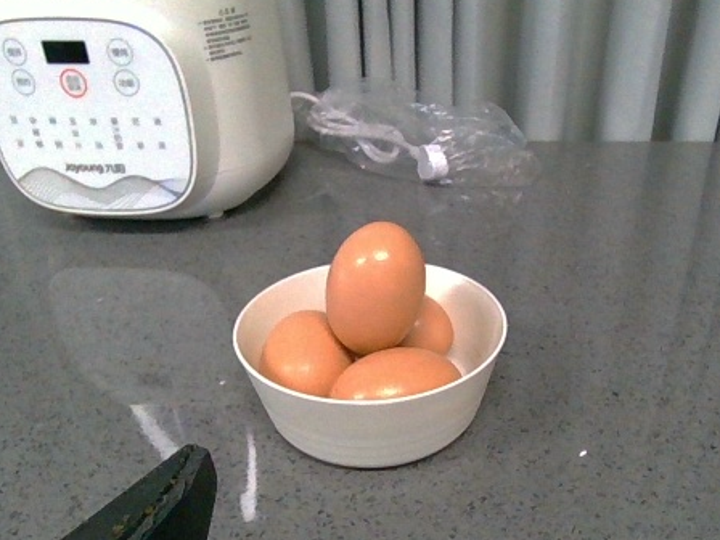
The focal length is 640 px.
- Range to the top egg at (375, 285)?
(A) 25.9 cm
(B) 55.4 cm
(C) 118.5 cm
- A
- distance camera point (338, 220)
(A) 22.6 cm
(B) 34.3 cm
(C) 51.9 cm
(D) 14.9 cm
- C
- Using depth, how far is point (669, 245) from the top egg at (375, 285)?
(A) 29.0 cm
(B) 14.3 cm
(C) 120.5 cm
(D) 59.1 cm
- A
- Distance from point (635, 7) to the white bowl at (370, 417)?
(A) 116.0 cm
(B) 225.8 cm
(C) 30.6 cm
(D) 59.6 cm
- D
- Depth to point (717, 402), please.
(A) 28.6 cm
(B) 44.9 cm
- A
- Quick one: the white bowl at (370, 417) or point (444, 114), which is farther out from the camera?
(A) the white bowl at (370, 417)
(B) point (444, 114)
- B
